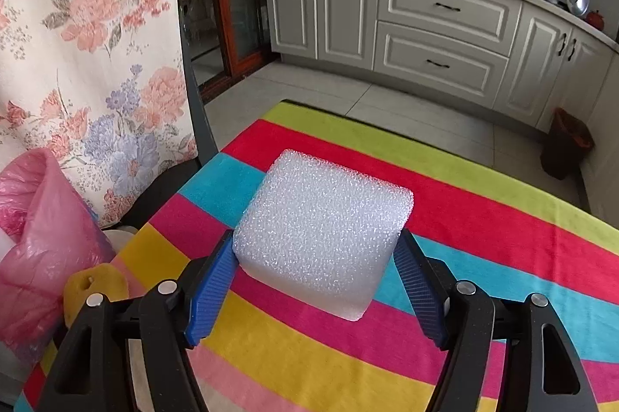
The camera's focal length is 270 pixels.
Tell me if the white foam block would slide into a 0.2 m opening without touching the sides. Return a boolean.
true
The white foam block or the striped counter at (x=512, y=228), farther from camera? Use a full sentence.
Checking the white foam block against the striped counter, the farther from the camera turns out to be the striped counter.
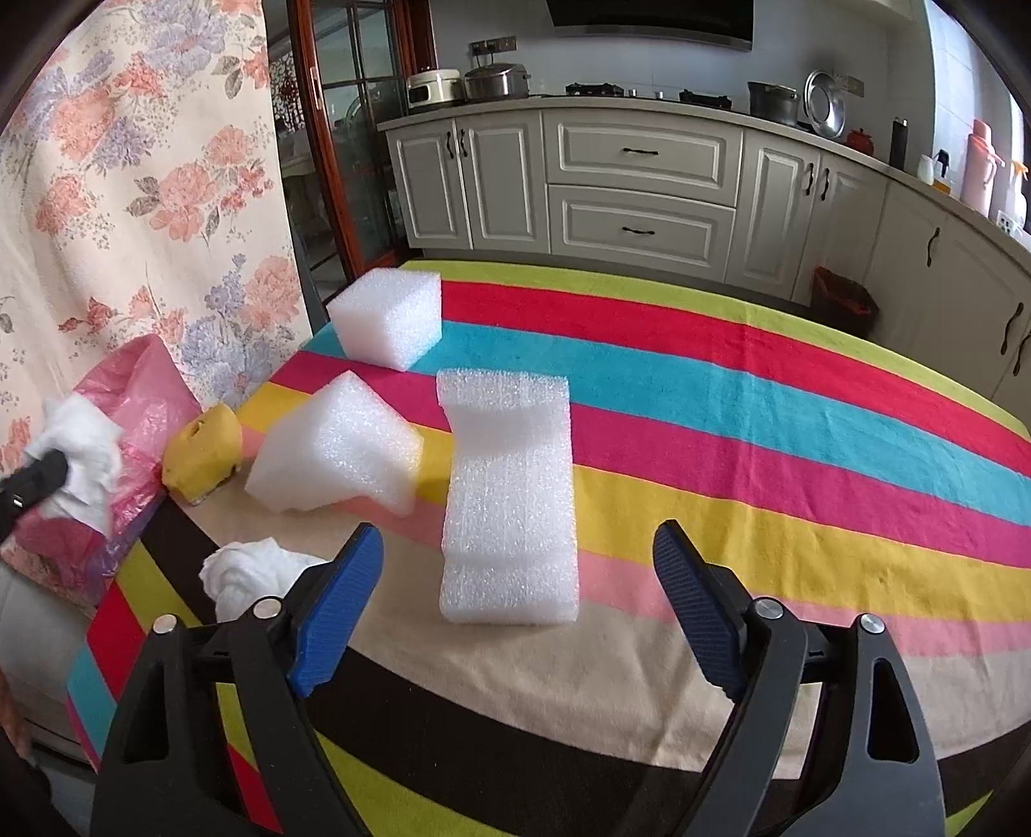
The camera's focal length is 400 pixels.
The slanted foam wedge or the foam block, farther from camera? Use a full sentence.
Checking the slanted foam wedge against the foam block, the farther from the camera turns out to be the foam block.
